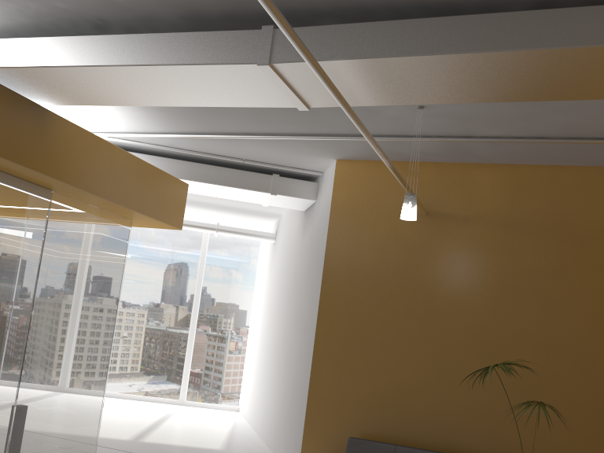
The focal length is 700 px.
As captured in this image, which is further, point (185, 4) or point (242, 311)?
point (242, 311)

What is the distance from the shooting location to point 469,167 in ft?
30.7

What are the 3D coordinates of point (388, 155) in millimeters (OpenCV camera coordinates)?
(1170, -956, 9474)

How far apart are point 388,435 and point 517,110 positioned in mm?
4394

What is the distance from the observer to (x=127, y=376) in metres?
16.7

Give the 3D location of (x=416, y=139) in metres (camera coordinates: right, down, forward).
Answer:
(1.38, -1.05, 8.51)

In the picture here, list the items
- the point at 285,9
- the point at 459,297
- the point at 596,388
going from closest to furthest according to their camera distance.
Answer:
1. the point at 285,9
2. the point at 596,388
3. the point at 459,297

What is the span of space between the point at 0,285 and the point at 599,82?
20.6 feet

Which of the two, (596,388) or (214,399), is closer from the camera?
(596,388)

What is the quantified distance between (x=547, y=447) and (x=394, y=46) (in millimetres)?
5533

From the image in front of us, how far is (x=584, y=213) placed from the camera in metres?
8.76

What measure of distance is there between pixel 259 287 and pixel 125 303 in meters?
3.32

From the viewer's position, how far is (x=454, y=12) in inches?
215

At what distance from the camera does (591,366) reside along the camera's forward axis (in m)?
8.38

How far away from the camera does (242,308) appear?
57.4 feet

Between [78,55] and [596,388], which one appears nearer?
[78,55]

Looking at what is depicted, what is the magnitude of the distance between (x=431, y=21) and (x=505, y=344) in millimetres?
4895

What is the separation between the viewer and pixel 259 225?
16.6 metres

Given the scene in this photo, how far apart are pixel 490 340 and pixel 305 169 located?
383 cm

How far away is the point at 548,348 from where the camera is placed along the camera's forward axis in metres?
8.58

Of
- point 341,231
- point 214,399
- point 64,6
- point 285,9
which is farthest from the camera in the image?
point 214,399

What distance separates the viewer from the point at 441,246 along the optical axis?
365 inches

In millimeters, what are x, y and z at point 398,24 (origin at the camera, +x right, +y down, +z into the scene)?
(720, -1508, 5302)
